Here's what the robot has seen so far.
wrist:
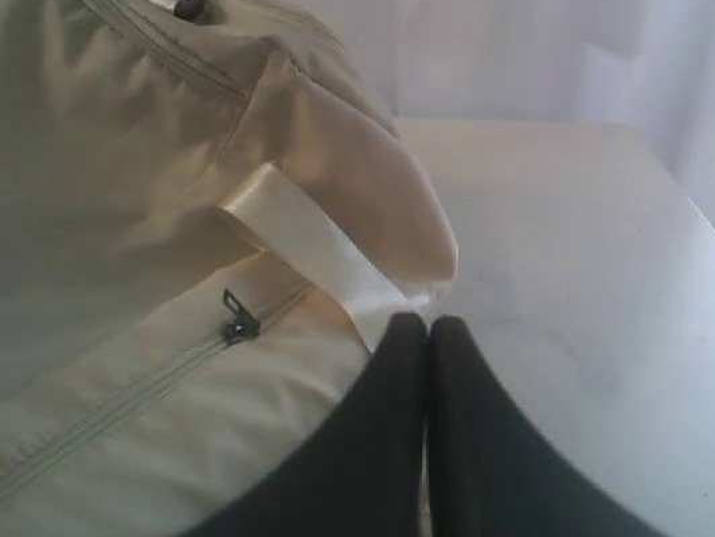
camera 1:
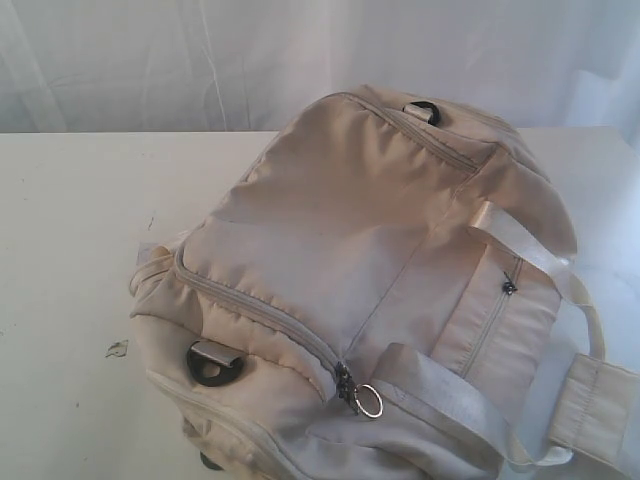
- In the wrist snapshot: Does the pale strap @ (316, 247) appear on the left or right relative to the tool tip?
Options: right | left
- left
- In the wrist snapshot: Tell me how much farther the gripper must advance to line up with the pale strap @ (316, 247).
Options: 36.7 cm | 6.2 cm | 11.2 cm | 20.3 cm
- 20.3 cm
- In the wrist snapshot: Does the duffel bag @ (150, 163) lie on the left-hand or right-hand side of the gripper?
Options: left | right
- left
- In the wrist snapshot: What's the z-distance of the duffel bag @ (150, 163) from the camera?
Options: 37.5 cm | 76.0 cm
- 37.5 cm
